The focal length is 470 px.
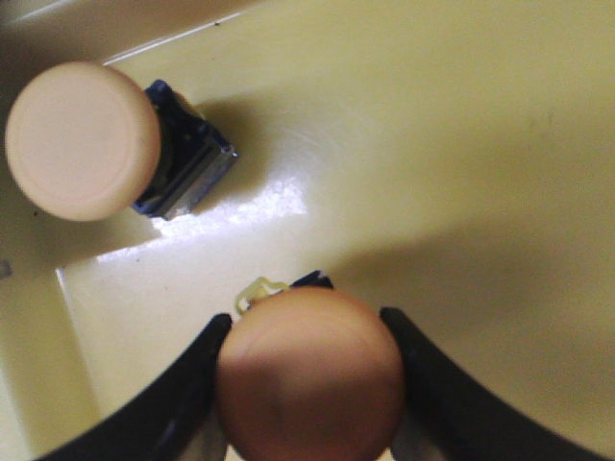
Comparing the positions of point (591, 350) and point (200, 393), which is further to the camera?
point (591, 350)

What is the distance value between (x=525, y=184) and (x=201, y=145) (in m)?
0.118

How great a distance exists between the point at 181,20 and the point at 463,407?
0.558ft

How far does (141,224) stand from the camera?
0.642ft

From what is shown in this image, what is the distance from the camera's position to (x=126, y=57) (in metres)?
0.194

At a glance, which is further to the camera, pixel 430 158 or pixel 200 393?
pixel 430 158

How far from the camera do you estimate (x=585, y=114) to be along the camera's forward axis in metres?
0.174

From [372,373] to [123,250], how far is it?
140mm

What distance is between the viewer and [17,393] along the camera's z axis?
17.6cm

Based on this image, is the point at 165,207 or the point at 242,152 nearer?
the point at 165,207

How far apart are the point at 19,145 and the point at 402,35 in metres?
0.135

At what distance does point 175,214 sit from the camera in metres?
0.179

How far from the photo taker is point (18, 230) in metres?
0.190

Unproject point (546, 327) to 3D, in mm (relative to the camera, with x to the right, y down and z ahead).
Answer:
(90, 40, 177)

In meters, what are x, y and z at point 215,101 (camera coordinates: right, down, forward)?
(-0.036, -0.047, 0.190)

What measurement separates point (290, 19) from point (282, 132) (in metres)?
0.044

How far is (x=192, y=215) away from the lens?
193 mm

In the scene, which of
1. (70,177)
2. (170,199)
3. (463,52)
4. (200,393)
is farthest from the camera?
(463,52)

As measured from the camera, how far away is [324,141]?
0.608 ft

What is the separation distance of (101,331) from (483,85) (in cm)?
18.1

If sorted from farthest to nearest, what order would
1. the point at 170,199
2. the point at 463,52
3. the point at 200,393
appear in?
the point at 463,52 > the point at 170,199 > the point at 200,393

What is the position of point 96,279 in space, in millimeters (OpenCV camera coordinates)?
(-87, 25, 199)

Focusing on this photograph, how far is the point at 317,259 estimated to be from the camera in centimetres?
18.7
